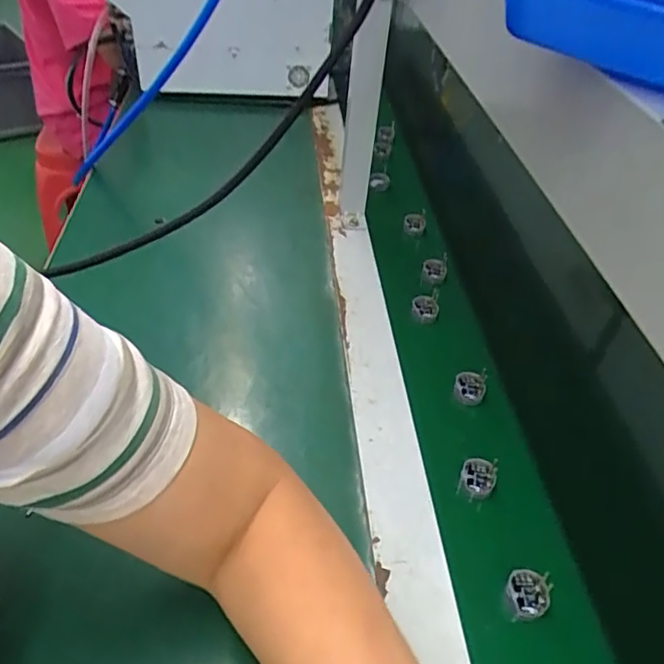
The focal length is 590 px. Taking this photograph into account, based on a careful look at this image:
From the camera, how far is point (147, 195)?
3.368ft

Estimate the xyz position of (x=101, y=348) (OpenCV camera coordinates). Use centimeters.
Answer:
(-10.4, 0.7, 26.4)

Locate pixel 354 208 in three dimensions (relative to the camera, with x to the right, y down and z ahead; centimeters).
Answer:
(2.8, -15.5, 74.2)

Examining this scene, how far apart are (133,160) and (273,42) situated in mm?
317

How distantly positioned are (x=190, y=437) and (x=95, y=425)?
4.9 centimetres

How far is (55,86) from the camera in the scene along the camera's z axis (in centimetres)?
128.1

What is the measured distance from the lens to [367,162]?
0.707 m

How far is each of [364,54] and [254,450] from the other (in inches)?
17.61

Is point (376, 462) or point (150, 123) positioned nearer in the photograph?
point (376, 462)

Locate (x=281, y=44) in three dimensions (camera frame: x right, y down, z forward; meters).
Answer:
(-0.078, -0.449, 0.920)

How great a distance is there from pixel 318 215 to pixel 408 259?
12.4 centimetres

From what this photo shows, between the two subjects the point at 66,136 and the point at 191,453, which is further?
the point at 66,136

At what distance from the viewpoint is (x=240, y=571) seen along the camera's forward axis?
0.955ft

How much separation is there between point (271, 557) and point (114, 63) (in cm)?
108.1

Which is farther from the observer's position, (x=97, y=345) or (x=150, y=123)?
(x=150, y=123)

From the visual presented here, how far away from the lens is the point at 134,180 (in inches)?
40.80

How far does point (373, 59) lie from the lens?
589 millimetres

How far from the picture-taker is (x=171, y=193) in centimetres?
99.8

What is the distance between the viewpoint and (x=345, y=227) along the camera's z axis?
707 mm

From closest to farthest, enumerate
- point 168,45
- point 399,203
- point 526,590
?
point 526,590 < point 399,203 < point 168,45

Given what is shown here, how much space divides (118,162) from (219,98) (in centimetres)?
21.9

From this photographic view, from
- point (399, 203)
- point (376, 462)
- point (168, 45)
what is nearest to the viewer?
point (376, 462)

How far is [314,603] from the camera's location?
269 mm
